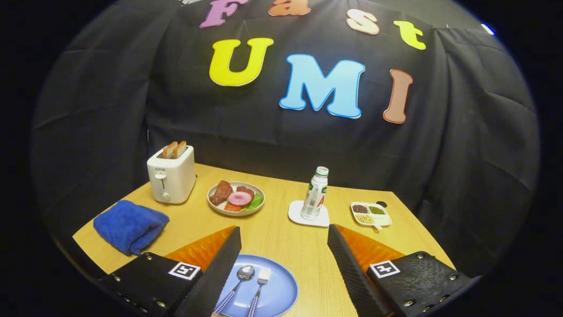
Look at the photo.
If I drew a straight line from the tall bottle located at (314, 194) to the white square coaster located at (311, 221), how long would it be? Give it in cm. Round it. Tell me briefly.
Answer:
~11 cm
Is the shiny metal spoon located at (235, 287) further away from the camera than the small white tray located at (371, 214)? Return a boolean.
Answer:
false
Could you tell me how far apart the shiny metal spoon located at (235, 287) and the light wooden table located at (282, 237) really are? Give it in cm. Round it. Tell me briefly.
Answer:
My estimate is 23 cm.
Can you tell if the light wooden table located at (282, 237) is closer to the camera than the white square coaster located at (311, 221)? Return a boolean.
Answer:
true
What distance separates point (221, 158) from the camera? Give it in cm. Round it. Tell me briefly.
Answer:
About 87 cm from the camera.
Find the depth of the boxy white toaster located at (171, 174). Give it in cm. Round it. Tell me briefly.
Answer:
Maybe 47 cm.
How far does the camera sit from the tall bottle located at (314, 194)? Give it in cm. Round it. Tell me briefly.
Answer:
Somewhere near 51 cm.
